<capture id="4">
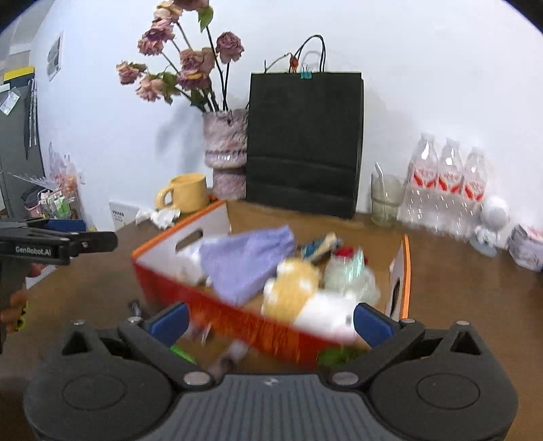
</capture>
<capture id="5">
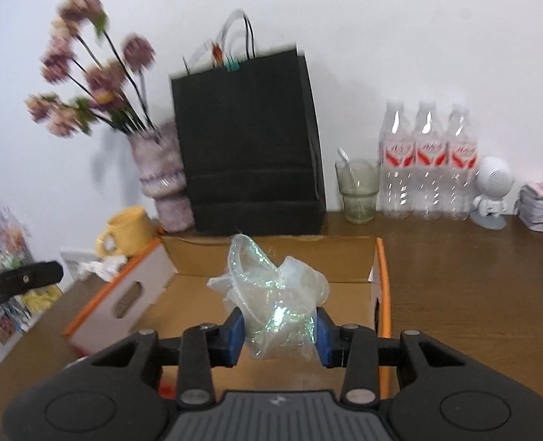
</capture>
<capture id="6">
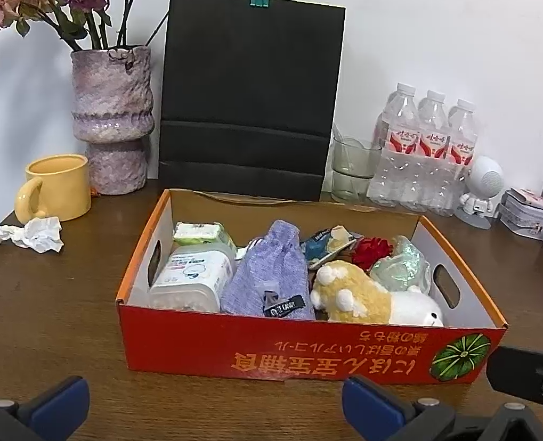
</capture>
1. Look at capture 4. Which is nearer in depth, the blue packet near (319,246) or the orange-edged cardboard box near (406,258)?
The orange-edged cardboard box
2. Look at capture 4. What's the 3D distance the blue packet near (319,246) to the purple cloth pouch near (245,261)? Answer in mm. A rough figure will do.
118 mm
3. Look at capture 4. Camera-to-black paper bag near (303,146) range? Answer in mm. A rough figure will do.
501 mm
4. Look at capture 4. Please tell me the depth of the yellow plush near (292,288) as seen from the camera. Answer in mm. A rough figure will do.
269 mm
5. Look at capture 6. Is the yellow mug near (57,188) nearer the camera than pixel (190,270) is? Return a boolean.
False
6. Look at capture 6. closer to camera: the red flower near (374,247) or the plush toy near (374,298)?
The plush toy
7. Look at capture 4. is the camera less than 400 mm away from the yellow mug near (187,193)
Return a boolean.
False
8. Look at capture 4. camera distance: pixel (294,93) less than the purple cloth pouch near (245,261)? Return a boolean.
False
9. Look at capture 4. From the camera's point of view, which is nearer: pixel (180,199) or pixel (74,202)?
Pixel (180,199)
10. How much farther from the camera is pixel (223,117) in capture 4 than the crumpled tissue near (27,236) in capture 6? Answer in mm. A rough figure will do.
87 mm
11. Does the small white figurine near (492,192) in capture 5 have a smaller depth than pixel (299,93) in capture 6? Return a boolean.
True
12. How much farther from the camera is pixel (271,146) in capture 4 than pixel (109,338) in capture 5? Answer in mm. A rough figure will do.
240 mm
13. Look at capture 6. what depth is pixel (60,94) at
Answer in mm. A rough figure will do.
642 mm
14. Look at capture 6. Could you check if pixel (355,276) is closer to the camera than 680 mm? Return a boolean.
True
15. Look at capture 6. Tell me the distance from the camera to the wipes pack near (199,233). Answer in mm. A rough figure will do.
398 mm
